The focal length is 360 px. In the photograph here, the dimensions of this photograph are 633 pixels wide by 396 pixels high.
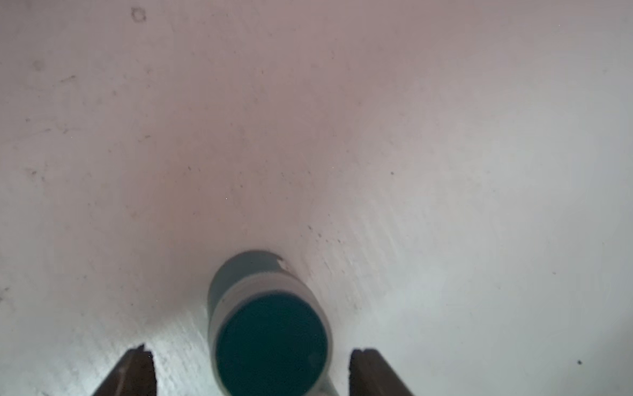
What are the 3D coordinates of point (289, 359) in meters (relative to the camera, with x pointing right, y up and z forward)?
(-0.008, -0.041, 0.103)

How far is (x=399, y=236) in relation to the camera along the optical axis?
145mm

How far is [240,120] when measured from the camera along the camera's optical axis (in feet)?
0.391

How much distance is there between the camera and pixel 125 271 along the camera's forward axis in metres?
0.114

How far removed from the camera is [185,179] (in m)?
0.116

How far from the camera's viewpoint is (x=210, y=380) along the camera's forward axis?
0.129m

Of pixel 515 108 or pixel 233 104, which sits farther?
pixel 515 108

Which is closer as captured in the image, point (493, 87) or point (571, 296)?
point (493, 87)

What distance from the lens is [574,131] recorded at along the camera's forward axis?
0.535 feet

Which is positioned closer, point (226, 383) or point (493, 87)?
point (226, 383)

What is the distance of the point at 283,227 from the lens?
0.130m

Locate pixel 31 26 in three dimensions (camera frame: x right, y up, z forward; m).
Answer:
(-0.087, 0.049, 0.094)

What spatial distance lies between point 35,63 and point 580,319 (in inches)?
8.98

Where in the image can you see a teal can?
(271, 349)

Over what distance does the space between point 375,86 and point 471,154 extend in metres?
0.047

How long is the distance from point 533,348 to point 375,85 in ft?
0.404

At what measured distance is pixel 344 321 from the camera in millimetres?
143

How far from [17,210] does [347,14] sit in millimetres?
125
